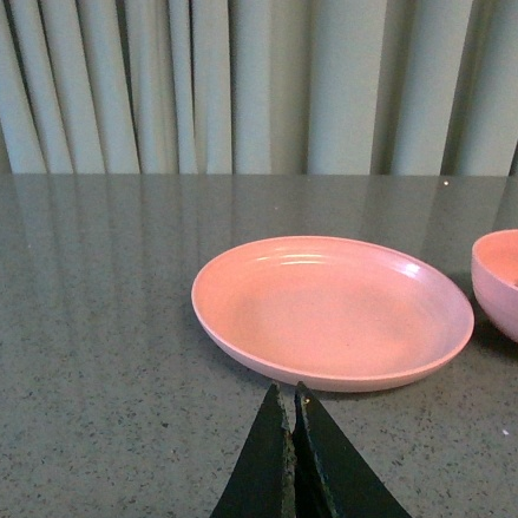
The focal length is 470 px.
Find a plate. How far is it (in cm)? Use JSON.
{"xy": [328, 313], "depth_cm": 35.2}
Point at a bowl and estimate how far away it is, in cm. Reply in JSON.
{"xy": [510, 259], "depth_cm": 36.8}
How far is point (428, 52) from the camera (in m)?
0.631
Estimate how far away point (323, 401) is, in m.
0.274
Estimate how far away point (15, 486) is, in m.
0.221
